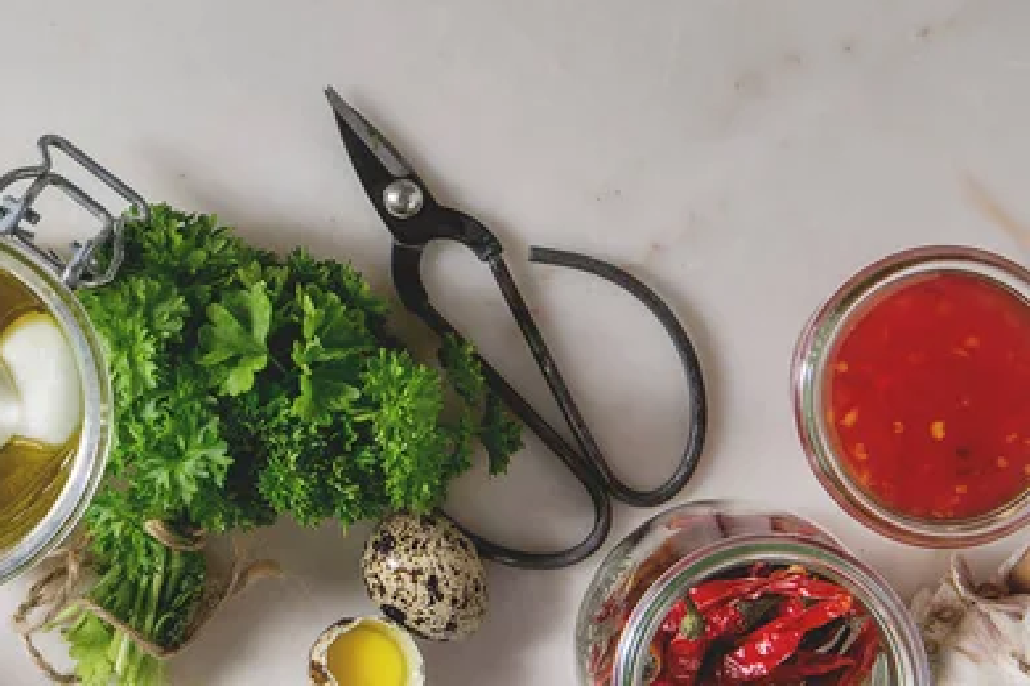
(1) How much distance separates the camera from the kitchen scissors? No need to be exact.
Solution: 60 cm
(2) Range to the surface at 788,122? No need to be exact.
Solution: 62 cm
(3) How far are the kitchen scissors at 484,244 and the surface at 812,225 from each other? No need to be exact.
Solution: 8 cm
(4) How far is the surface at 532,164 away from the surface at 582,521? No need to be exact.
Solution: 8 cm
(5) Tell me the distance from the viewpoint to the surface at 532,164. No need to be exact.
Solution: 61 cm
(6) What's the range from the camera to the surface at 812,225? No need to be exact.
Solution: 62 cm
